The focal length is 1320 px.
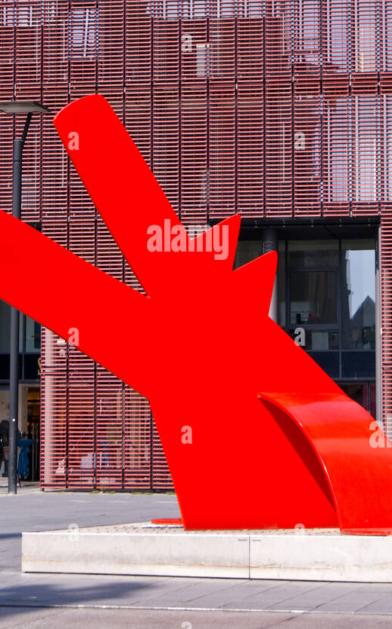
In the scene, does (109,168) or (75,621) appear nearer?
(75,621)

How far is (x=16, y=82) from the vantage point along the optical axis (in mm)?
32161

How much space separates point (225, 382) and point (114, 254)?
1757cm

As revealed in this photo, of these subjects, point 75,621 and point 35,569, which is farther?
point 35,569

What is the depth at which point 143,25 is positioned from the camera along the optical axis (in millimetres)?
31827

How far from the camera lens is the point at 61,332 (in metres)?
14.6

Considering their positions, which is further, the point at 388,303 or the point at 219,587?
the point at 388,303

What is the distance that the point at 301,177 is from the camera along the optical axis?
30.9 m

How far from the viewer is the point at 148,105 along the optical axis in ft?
104

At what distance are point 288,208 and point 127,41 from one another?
5.73m

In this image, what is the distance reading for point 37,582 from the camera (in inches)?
545

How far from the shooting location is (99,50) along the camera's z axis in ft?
105

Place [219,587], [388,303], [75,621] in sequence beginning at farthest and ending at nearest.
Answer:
[388,303] > [219,587] > [75,621]

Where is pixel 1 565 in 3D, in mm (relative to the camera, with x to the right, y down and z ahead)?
(-2276, 2941, 15512)

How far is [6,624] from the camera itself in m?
11.1

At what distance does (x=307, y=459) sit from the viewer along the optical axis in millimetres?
14531

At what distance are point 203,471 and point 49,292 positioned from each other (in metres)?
2.58

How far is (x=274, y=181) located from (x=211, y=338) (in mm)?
16992

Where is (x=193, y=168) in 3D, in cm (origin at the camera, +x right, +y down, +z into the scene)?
(-6, -350, 3139)

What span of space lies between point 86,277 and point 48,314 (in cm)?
58

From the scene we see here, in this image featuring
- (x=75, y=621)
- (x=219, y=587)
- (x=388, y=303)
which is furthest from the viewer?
(x=388, y=303)

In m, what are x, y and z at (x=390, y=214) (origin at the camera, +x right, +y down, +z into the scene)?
(4.52, -2.33, 30.50)

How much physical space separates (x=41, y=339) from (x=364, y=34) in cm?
1088
